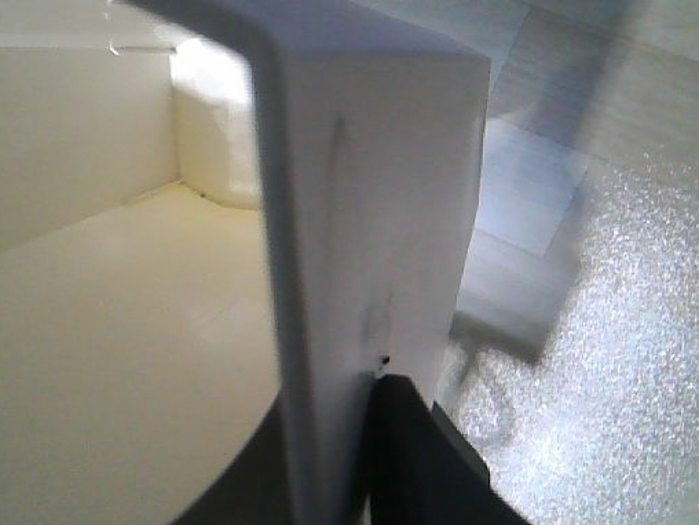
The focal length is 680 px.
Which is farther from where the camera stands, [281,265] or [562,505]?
[562,505]

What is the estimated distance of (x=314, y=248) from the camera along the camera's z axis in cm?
10.1

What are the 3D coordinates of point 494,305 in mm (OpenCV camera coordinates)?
(168, 49, 789)

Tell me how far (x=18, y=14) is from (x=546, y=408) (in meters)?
0.65

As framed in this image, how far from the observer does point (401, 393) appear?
0.10 meters

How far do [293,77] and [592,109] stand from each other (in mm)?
742

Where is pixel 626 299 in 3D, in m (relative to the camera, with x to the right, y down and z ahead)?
(0.299, 0.040, 0.744)

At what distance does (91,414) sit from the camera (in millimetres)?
294

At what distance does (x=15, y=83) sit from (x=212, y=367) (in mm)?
194

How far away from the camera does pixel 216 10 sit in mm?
69

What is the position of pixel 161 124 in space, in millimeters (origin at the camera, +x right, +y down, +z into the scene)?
(-114, -84, 416)

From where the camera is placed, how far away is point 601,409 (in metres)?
0.76

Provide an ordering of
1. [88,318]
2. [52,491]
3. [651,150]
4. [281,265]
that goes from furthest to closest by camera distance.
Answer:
[651,150] → [88,318] → [52,491] → [281,265]

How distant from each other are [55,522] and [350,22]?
206 mm

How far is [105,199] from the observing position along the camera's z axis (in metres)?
0.51

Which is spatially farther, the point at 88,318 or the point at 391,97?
the point at 88,318

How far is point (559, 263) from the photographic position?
0.76 metres

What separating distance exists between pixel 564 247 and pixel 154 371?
1.782 ft

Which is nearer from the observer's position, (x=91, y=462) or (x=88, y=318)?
(x=91, y=462)

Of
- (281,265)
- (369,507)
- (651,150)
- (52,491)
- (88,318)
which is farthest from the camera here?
(651,150)

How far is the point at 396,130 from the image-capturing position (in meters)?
0.12

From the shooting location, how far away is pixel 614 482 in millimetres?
755

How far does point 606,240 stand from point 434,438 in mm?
707
